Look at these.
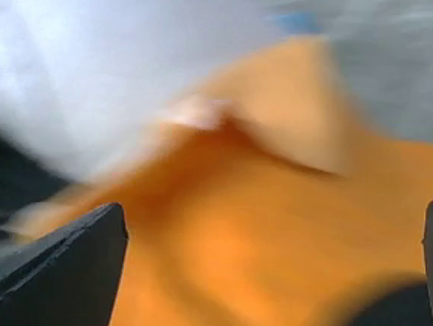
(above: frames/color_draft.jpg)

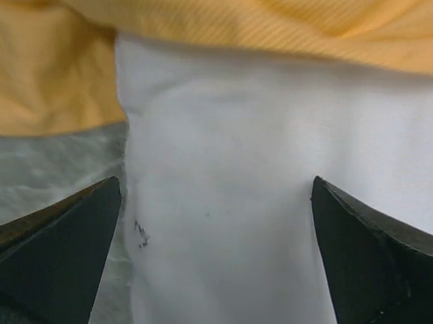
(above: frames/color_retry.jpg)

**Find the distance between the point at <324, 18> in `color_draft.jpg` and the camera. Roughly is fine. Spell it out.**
Fifty-nine centimetres.

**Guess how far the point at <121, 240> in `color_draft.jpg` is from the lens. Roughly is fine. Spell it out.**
Fifteen centimetres.

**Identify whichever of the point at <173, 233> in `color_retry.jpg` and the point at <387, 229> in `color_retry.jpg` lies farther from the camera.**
The point at <173, 233> in `color_retry.jpg`.

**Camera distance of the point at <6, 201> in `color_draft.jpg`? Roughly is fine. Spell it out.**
Thirty-two centimetres.

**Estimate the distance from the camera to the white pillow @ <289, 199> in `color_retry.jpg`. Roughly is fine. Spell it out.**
Seventeen centimetres.

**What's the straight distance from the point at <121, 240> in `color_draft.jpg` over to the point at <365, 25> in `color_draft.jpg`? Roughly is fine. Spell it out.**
Forty-seven centimetres.

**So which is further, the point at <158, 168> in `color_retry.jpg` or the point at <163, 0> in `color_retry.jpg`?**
The point at <158, 168> in `color_retry.jpg`.

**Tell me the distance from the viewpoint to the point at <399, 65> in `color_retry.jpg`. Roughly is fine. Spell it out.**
Fourteen centimetres.

